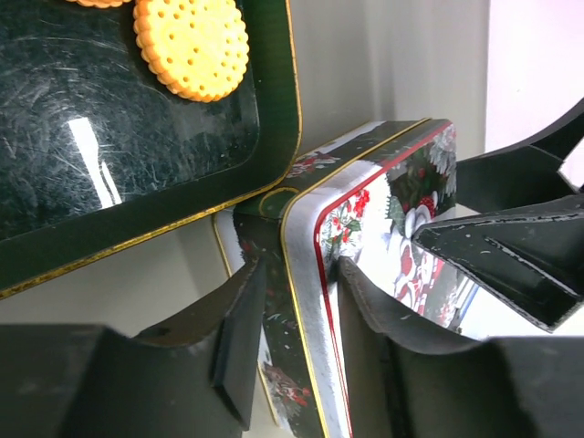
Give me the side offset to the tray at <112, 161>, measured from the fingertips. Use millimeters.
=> 67 mm left, approximately.
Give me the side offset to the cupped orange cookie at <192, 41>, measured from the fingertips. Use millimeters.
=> 40 mm left, approximately.
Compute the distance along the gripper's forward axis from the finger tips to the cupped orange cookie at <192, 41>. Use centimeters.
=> That'd be 5.3 cm.
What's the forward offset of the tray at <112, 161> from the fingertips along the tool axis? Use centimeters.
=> 1.6 cm.
